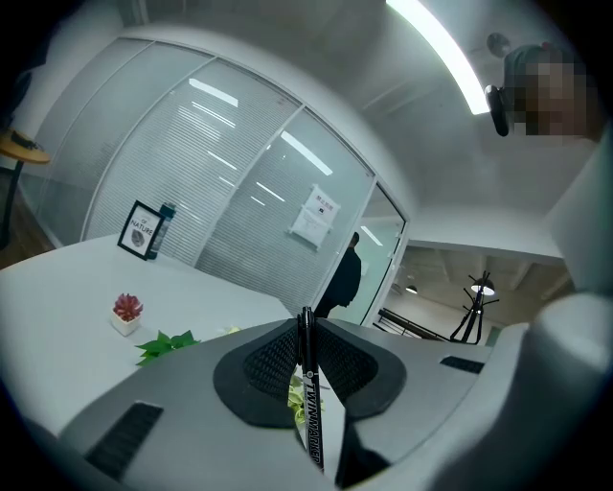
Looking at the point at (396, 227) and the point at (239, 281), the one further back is the point at (396, 227).
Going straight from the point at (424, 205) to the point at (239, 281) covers two hundred seventy-nine centimetres.
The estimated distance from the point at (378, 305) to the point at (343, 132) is two hundred twenty centimetres.
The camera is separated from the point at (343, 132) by one hundred thirty-four centimetres.
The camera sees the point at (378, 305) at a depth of one hundred seventy-nine centimetres.
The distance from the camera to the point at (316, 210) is one hundred twenty-seven centimetres.
